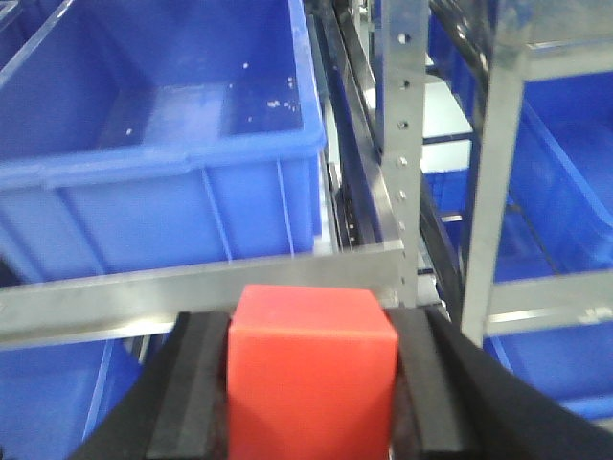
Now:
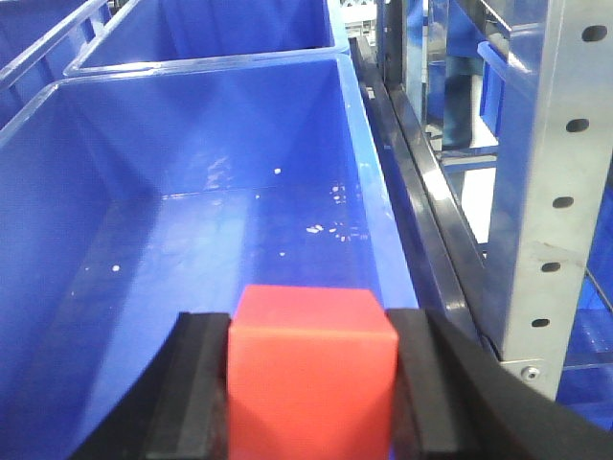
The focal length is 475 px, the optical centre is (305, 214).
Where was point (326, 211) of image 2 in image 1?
[282, 93]
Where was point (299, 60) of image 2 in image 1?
out of view
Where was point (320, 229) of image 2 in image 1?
[277, 104]
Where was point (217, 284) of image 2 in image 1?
[204, 137]
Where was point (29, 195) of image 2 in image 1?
[67, 69]
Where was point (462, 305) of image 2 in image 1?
[367, 137]
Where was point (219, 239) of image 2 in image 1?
[203, 112]
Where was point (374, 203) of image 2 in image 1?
[300, 47]
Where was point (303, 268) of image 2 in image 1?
[264, 127]
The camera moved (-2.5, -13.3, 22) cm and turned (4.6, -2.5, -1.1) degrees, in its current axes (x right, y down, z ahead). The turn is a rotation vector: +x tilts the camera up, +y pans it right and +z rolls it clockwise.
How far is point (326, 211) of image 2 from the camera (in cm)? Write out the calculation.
Same point in image 1: (282, 93)
Lens distortion: small
With the camera's turn undone = (282, 93) rotated by (-4.6, 2.5, 1.1) degrees = (305, 133)
Disparity in y = 133 − 211 = -78 px
Pixels from centre = 133 − 214 = -81 px
Depth = (focal length × move down − pixels from centre × move ahead) ÷ disparity = (475 × (-13.3) − (-81) × 22) ÷ (-78) = (-6317.5 − (-1782)) ÷ (-78) = -4535.5 ÷ (-78) = 58.1 cm
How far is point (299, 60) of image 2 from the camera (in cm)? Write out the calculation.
Same point in image 1: out of view, so can't triangulate
Depth ≈ 53.8 cm
